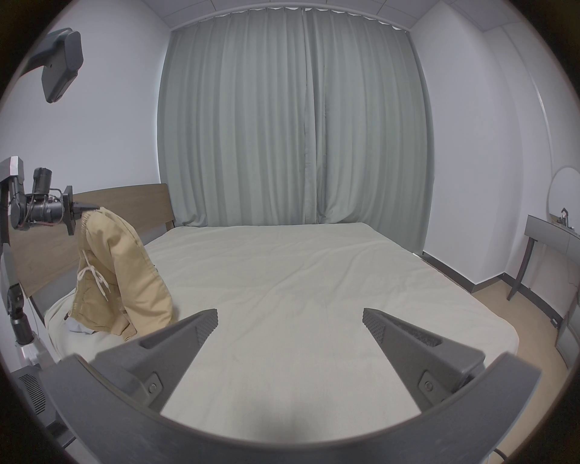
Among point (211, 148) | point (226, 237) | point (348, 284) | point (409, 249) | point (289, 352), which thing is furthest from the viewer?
point (409, 249)

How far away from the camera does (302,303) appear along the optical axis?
0.483m

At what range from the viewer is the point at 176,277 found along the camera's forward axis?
0.620 meters

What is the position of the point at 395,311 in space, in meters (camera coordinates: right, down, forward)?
(0.335, 0.250, 0.406)

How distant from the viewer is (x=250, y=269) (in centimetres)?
70.3

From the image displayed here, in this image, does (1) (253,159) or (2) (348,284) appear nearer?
(2) (348,284)

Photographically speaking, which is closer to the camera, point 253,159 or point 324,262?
point 324,262

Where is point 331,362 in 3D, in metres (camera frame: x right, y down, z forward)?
(0.097, 0.296, 0.288)

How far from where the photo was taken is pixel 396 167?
1.244 metres

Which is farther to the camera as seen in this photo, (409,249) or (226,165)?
(409,249)

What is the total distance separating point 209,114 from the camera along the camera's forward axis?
115.1cm

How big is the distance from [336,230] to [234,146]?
117.5cm

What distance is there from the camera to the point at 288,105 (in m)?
1.148

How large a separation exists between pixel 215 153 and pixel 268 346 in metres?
1.541

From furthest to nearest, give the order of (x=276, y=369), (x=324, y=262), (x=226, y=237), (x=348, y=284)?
(x=226, y=237), (x=324, y=262), (x=348, y=284), (x=276, y=369)

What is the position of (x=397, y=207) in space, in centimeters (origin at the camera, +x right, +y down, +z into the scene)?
(108.3, -24.8, 138.0)

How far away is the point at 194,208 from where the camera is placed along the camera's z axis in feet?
4.636

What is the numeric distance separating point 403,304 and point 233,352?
1.760 feet

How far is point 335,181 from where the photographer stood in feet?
4.399

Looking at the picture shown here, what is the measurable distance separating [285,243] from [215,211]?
892 mm

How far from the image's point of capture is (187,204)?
1.390 meters

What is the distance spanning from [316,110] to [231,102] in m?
0.777

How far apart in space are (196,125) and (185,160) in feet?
1.183
